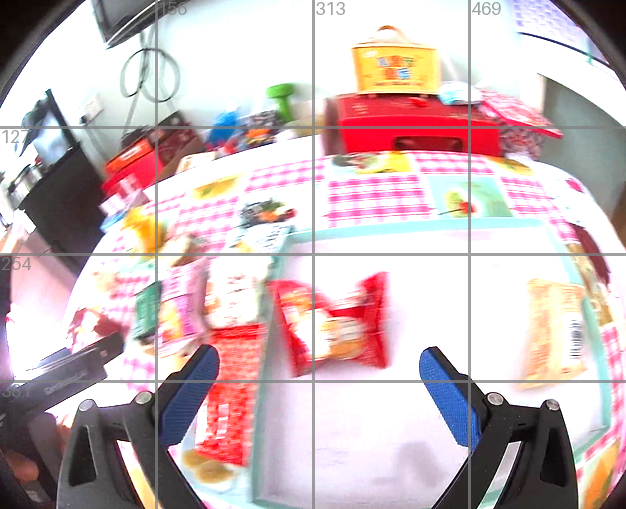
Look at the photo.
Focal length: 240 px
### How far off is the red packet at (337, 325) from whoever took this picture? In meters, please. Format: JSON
{"estimate_m": 0.141}

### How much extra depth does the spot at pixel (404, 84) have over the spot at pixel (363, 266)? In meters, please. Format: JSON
{"estimate_m": 0.172}

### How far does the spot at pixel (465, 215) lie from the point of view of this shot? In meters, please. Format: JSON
{"estimate_m": 0.237}

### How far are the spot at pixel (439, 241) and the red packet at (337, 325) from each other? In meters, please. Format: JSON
{"estimate_m": 0.148}

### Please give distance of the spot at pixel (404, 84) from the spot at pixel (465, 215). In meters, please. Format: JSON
{"estimate_m": 0.402}

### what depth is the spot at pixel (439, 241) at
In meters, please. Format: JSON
{"estimate_m": 0.217}

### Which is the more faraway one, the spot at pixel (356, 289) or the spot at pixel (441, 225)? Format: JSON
{"estimate": "spot at pixel (441, 225)"}

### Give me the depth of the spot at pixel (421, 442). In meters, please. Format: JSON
{"estimate_m": 0.126}

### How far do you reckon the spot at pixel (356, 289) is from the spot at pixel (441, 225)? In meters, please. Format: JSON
{"estimate_m": 0.122}

